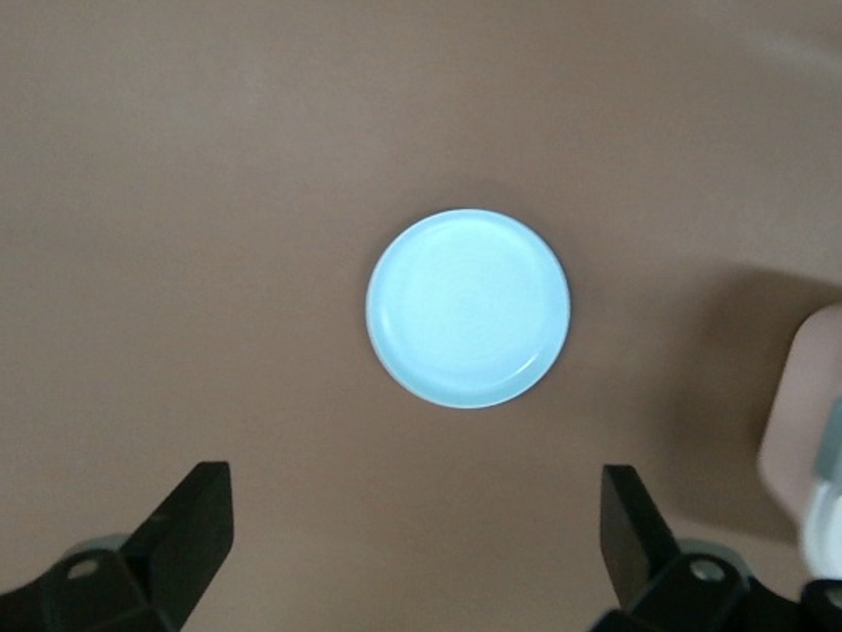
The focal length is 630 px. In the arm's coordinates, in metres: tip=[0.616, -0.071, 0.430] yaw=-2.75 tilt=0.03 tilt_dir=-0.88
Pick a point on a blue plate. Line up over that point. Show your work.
Blue plate: at (470, 289)
Going straight down, the gripper lands at: (449, 301)
Gap right in the image ≈ 0.021 m
Gap up in the image ≈ 0.011 m
Image right, in the arm's axes = (cos(yaw), sin(yaw)) = (cos(-2.75), sin(-2.75)) = (-0.924, -0.382)
Image up, in the arm's axes = (-sin(yaw), cos(yaw)) = (0.382, -0.924)
Move = gap right × image right + gap up × image up = 0.021 × (-0.924, -0.382) + 0.011 × (0.382, -0.924) = (-0.015, -0.018) m
New position = tip + move = (0.616, -0.071) + (-0.015, -0.018) = (0.601, -0.089) m
Length of the move = √((-0.015)² + (-0.018)²) = 0.023 m
Lined up already (within 0.02 m)? 0.023 ≥ 0.02, so no
